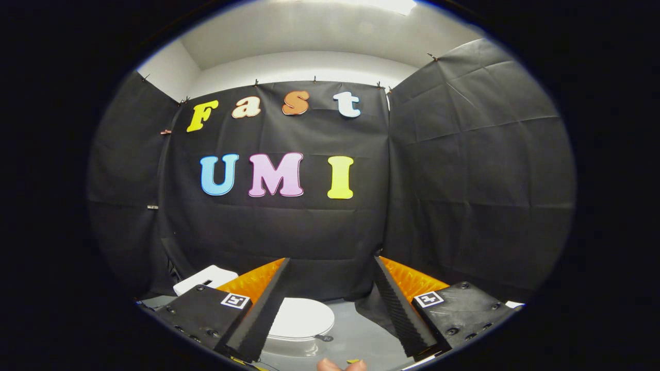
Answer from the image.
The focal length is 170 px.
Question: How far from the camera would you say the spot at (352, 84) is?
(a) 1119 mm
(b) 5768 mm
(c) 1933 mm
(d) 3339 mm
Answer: a

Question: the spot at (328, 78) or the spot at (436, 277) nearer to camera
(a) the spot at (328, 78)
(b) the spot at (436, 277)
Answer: b

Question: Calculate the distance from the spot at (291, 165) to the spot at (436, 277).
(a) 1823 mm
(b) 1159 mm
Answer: b

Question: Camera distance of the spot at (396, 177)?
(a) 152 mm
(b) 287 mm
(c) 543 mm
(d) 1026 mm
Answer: d

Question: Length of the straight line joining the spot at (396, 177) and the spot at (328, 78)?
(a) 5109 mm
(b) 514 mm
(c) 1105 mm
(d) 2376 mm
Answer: c

